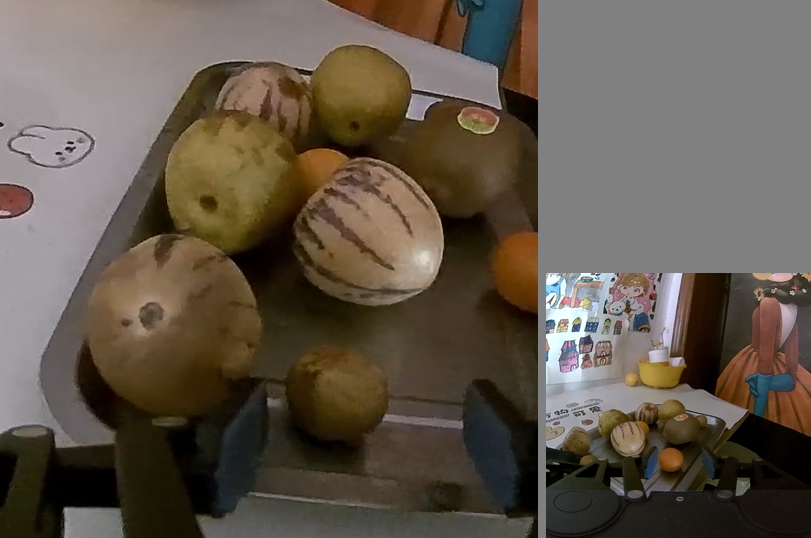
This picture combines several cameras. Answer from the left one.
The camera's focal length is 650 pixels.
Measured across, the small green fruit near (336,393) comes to 2.9cm.
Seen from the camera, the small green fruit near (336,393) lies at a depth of 16.9cm.
